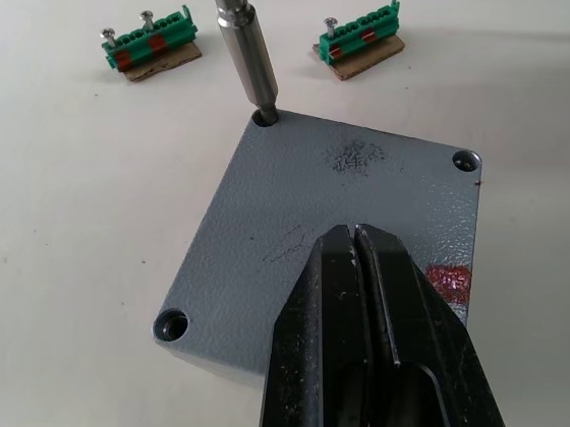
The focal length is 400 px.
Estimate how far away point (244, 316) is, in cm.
9.4
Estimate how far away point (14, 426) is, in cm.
13.4
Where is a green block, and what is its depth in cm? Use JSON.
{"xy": [380, 24], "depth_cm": 20.7}
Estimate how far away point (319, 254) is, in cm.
8.7
